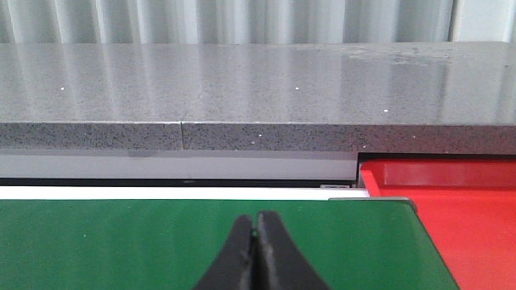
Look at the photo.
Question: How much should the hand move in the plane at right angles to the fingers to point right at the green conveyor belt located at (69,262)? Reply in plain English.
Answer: To center the green conveyor belt located at (69,262) on the tool axis, the gripper moves 0.14m to the left and 0.13m down.

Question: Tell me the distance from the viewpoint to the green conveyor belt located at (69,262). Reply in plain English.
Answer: The green conveyor belt located at (69,262) is at a depth of 0.31m.

